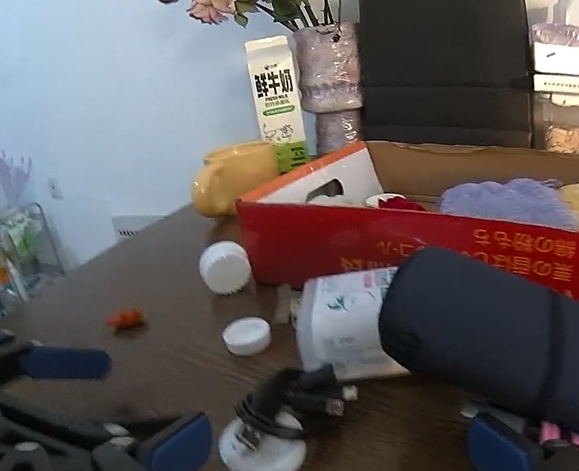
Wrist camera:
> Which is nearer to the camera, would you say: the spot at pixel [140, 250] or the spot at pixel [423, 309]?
the spot at pixel [423, 309]
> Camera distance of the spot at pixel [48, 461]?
Roughly 7.1 centimeters.
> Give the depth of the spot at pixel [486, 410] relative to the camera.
Close to 15.0 centimeters.
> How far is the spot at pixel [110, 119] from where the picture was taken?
Depth: 122.5 centimeters.
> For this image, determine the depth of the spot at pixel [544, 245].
Around 21.0 centimeters.
